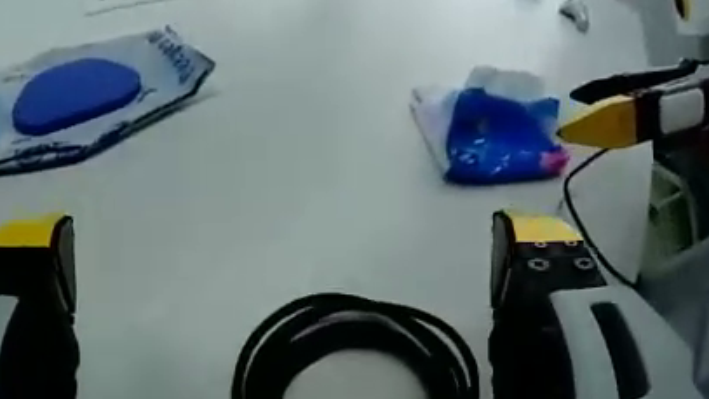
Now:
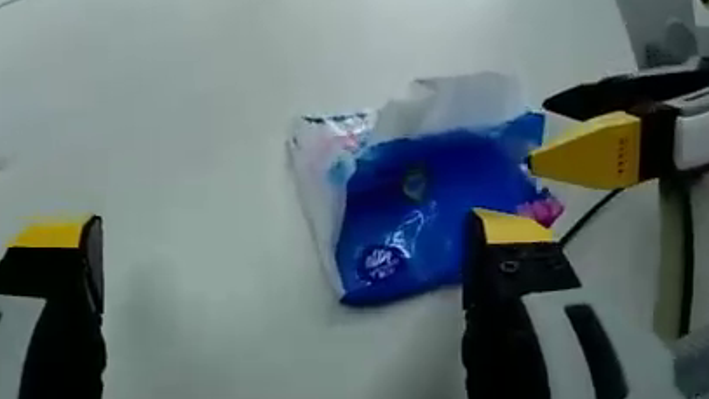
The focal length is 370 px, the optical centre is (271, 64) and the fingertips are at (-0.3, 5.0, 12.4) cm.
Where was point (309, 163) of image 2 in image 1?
[425, 109]
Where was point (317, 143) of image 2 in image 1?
[428, 101]
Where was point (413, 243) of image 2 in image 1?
[483, 154]
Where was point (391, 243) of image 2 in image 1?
[471, 151]
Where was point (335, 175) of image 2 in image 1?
[447, 104]
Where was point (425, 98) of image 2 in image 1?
[492, 74]
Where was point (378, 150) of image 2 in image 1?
[467, 96]
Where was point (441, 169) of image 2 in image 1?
[496, 122]
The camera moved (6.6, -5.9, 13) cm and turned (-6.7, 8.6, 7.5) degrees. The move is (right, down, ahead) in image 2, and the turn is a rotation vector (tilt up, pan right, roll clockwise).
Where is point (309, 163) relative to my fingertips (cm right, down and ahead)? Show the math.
Same point in image 1: (425, 109)
Lens distortion: small
Without the rotation = (425, 109) rotated by (6.7, -8.6, -7.5) degrees = (364, 49)
Disparity in y = 49 - 163 = -114 px
Pixels from centre = 49 - 64 = -15 px
Depth = (focal length · move down - pixels from centre · move ahead) / disparity = (370 · (-5.9) - (-15) · 13) / (-114) = (-2183 - (-195)) / (-114) = -1988 / (-114) = 17.4 cm
Right of the camera = (x - centre x) · depth / focal length = (309 - 271) · 17.4 / 370 = 1.8 cm
Down from the camera = (y - centre y) · depth / focal length = (163 - 64) · 17.4 / 370 = 4.7 cm
From the fingertips = (right, down, depth) - fingertips = (1.8, 4.7, 17.4) - (-0.3, 5.0, 12.4) = (2.1, -0.3, 5.0) cm
Is that point where the fingertips would close? no
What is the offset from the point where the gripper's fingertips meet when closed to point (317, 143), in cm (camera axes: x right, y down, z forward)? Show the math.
Same point in image 1: (428, 101)
Lens distortion: small
Without the rotation = (428, 101) rotated by (6.7, -8.6, -7.5) degrees = (366, 41)
Disparity in y = 41 - 143 = -102 px
Pixels from centre = 41 - 64 = -23 px
Depth = (focal length · move down - pixels from centre · move ahead) / disparity = (370 · (-5.9) - (-23) · 13) / (-102) = (-2183 - (-299)) / (-102) = -1884 / (-102) = 18.5 cm
Right of the camera = (x - centre x) · depth / focal length = (317 - 271) · 18.5 / 370 = 2.3 cm
Down from the camera = (y - centre y) · depth / focal length = (143 - 64) · 18.5 / 370 = 4.0 cm
From the fingertips = (right, down, depth) - fingertips = (2.3, 4.0, 18.5) - (-0.3, 5.0, 12.4) = (2.6, -1.0, 6.1) cm
Is that point where the fingertips would close? no
